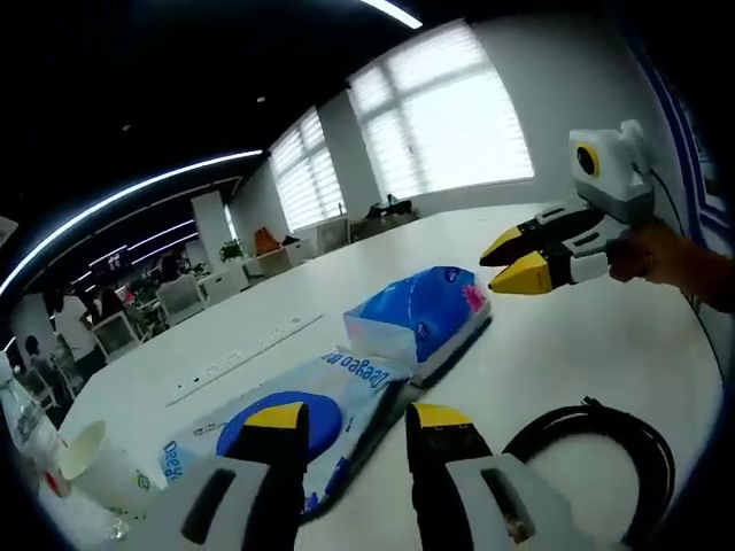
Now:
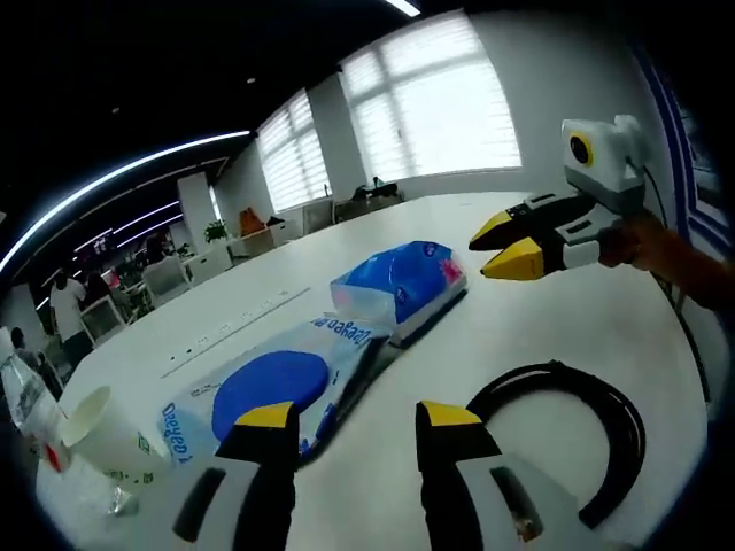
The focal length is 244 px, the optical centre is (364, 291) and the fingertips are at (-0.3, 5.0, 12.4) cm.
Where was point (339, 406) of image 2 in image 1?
[352, 459]
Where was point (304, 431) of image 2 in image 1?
[313, 483]
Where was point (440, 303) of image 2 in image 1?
[464, 335]
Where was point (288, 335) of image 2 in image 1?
[298, 372]
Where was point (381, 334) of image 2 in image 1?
[400, 377]
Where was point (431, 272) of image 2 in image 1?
[453, 300]
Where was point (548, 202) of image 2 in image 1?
[558, 217]
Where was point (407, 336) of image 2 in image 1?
[429, 376]
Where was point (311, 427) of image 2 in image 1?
[321, 480]
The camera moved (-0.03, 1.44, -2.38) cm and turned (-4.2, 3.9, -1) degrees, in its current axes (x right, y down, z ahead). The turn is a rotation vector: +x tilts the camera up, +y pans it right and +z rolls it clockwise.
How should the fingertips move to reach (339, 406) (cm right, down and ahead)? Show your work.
In image 1: (352, 459)
Lens distortion: too large to triangulate
Depth by eye ≈ 15.6 cm
Right of the camera ≈ -1.7 cm
Down from the camera ≈ 8.1 cm
From the fingertips = (right, down, depth) − fingertips = (-1.7, 8.1, 15.6) − (-0.3, 5.0, 12.4) = (-1.4, 3.1, 3.2) cm
Would the fingertips close on that exact spot? no
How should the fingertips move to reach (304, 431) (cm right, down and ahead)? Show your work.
In image 1: (313, 483)
Lens distortion: too large to triangulate
Depth by eye ≈ 14.2 cm
Right of the camera ≈ -4.0 cm
Down from the camera ≈ 9.4 cm
From the fingertips = (right, down, depth) − fingertips = (-4.0, 9.4, 14.2) − (-0.3, 5.0, 12.4) = (-3.7, 4.4, 1.8) cm
Would the fingertips close on that exact spot? no
